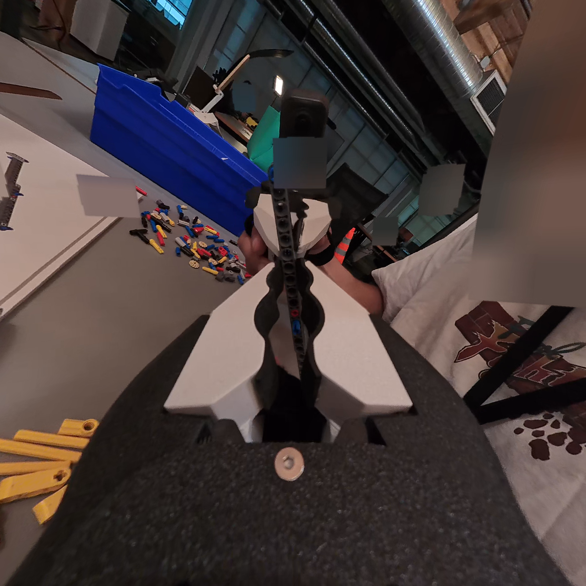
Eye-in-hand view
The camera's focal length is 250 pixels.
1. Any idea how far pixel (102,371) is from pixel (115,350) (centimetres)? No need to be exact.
Straight line: 2 centimetres.
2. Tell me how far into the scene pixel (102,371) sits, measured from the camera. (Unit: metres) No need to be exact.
About 0.17 metres from the camera.
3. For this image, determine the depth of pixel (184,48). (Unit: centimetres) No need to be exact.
Somewhere near 487 centimetres.
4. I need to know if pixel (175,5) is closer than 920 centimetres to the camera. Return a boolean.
True
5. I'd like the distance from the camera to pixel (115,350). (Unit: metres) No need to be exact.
Roughly 0.18 metres from the viewpoint.
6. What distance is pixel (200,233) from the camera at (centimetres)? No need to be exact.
The depth is 39 centimetres.
